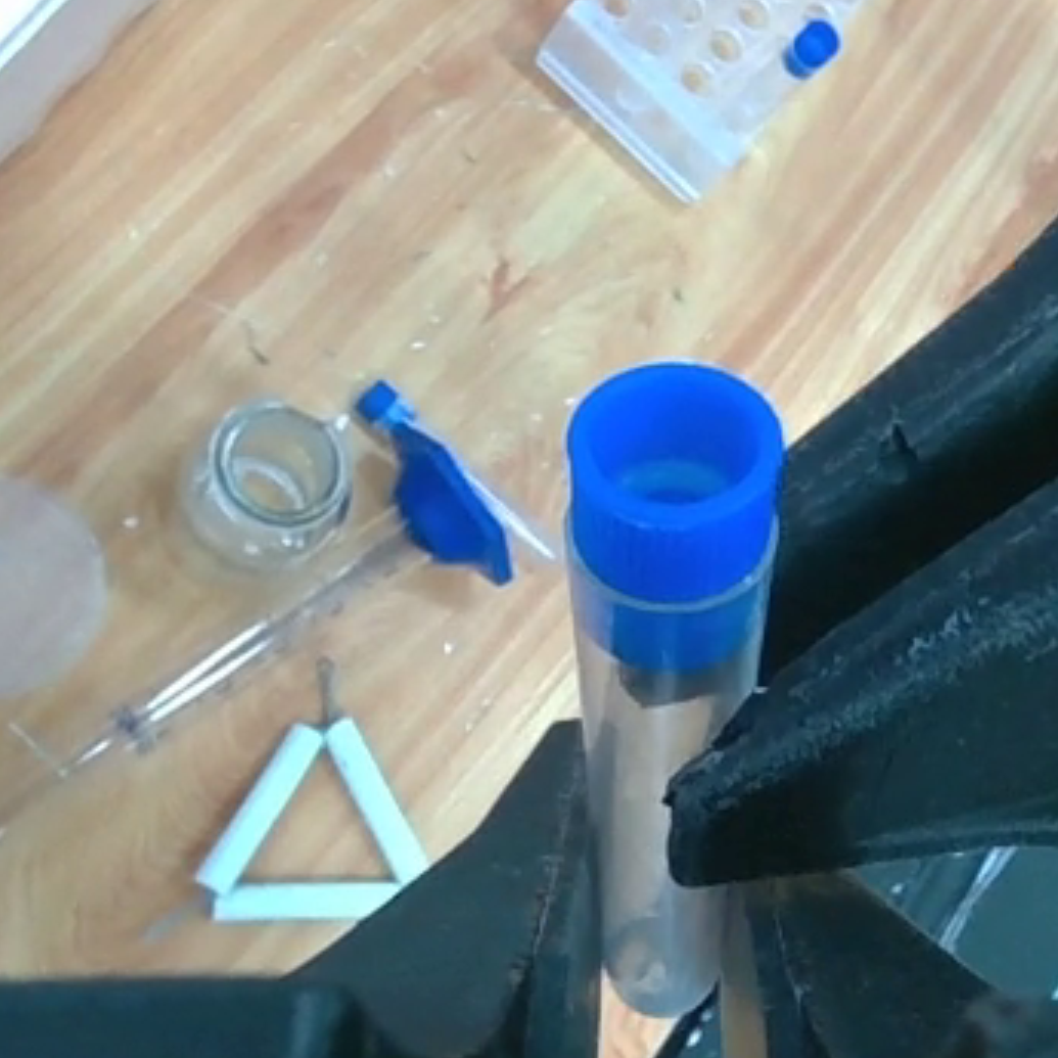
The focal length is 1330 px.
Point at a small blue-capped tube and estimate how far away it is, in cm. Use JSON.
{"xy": [679, 427], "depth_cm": 7.9}
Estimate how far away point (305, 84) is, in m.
0.430
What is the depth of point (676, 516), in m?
0.074
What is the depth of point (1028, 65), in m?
0.560
